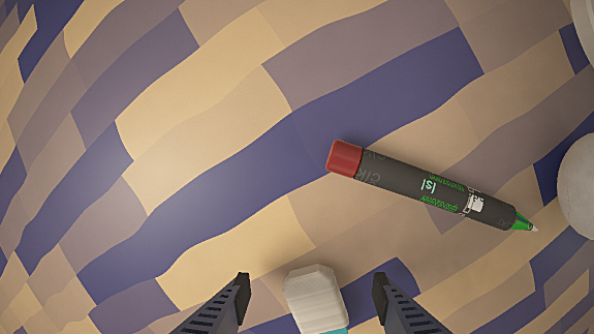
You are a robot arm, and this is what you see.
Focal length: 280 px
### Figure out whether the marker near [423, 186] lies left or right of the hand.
Right.

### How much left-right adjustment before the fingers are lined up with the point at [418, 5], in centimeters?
Roughly 5.8 cm to the right for the point at [418, 5].

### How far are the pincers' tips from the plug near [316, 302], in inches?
About 0.5 in straight-line.

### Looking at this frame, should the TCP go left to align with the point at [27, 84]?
yes

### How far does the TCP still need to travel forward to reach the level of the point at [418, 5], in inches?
0.7 in from the fingertips.

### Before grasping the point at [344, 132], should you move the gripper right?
yes

